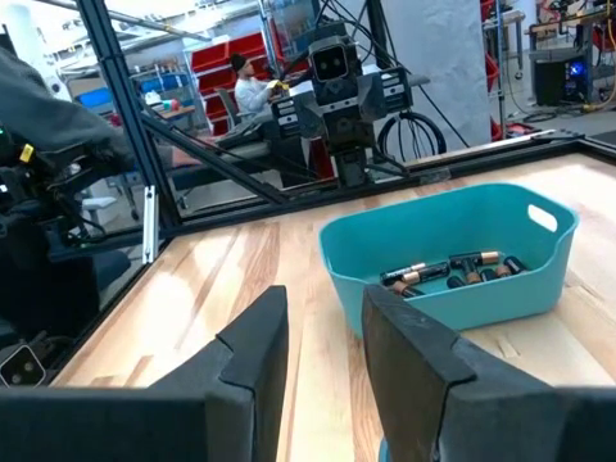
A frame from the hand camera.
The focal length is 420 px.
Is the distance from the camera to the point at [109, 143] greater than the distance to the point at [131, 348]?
Yes
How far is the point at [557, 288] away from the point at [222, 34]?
383.6 cm
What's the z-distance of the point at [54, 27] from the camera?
354.2 cm
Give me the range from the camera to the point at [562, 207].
34.9 cm
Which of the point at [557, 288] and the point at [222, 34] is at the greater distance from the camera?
The point at [222, 34]
